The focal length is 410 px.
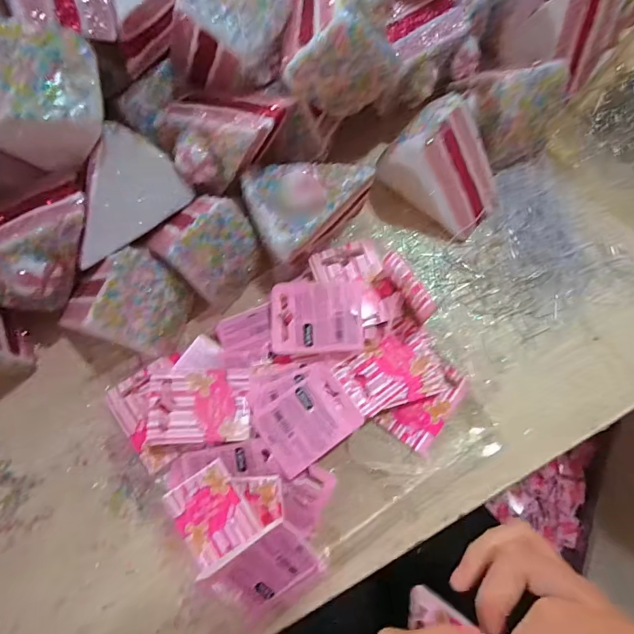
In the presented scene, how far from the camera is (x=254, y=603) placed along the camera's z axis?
238 millimetres

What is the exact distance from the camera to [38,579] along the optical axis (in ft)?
0.82

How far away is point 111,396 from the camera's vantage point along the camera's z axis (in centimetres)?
25.6

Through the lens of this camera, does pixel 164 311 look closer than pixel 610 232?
Yes

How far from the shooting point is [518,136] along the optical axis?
295 millimetres

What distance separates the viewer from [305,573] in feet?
0.79

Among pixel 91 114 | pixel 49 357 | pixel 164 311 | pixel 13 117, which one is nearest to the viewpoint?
pixel 13 117

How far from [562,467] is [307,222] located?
903mm

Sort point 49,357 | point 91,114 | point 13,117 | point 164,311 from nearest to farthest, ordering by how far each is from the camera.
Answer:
point 13,117
point 91,114
point 164,311
point 49,357

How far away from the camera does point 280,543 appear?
0.23m

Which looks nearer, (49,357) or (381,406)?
(381,406)

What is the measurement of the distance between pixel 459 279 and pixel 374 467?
0.15 meters

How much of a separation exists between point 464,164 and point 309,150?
0.350 feet

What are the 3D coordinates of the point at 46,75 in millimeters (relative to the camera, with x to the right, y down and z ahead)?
(-135, -121, 206)

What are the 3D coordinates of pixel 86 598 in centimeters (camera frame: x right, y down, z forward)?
(-13.8, 16.9, 24.7)

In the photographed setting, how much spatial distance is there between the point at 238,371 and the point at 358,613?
0.758 feet

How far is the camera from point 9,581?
252 mm

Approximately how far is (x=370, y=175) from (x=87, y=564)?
30.4 centimetres

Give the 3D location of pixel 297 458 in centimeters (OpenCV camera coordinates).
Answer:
(-1.2, 8.5, 24.8)

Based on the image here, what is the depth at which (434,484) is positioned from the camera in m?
0.26

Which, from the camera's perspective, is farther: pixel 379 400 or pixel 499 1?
pixel 499 1

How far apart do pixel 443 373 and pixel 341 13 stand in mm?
214

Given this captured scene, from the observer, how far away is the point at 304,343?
0.26 m
